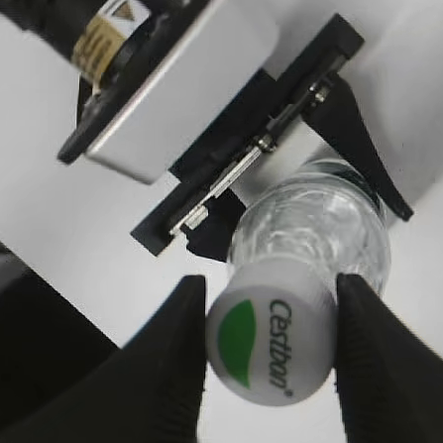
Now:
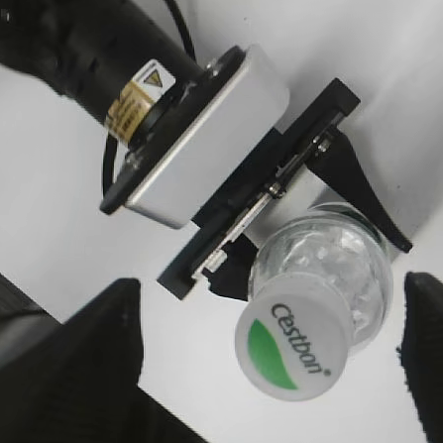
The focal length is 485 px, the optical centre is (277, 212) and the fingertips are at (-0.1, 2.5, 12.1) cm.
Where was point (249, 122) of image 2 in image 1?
[232, 63]
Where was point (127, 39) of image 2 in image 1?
out of view
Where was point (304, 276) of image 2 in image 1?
[290, 258]
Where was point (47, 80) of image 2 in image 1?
[7, 13]
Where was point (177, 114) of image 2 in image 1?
[146, 52]
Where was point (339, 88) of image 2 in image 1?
[340, 26]
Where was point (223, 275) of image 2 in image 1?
[203, 233]
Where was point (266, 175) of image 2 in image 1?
[255, 126]
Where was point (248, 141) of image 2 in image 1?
[231, 85]
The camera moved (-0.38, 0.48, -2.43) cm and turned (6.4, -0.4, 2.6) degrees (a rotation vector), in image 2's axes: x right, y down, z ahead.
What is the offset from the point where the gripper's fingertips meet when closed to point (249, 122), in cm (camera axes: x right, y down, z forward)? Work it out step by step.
Same point in image 1: (232, 63)
Lens distortion: small
With the camera's turn undone = (232, 63) rotated by (-6.4, 0.4, -2.6) degrees = (231, 123)
Shift in x = 231 - 249 = -18 px
Pixels from centre = 231 - 277 = -46 px
Depth = (focal length * move right - pixels from centre * move ahead) / shift = (485 * (-0.38) - (-46) * (-2.43)) / (-18) = (-184.3 - 111.78) / (-18) = -296.08 / (-18) = 16.4 cm
Right of the camera = (x - centre x) * depth / focal length = (249 - 277) * 16.4 / 485 = -0.9 cm
Down from the camera = (y - centre y) * depth / focal length = (122 - 212) * 16.4 / 485 = -3.0 cm
Offset = (right, down, depth) - fingertips = (-0.9, -3.0, 16.4) - (-0.1, 2.5, 12.1) = (-0.8, -5.5, 4.3) cm
If I closed now, would that point be between the fingertips? no
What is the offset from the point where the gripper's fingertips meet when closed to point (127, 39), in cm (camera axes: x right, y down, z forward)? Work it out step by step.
Same point in image 1: out of view, so can't triangulate
Depth ~ 22.4 cm
Right of the camera = (x - centre x) * depth / focal length = (127 - 277) * 22.4 / 485 = -6.9 cm
Down from the camera = (y - centre y) * depth / focal length = (39 - 212) * 22.4 / 485 = -8.0 cm
Offset = (right, down, depth) - fingertips = (-6.9, -8.0, 22.4) - (-0.1, 2.5, 12.1) = (-6.8, -10.5, 10.3) cm
If I closed now, would that point be between the fingertips? no
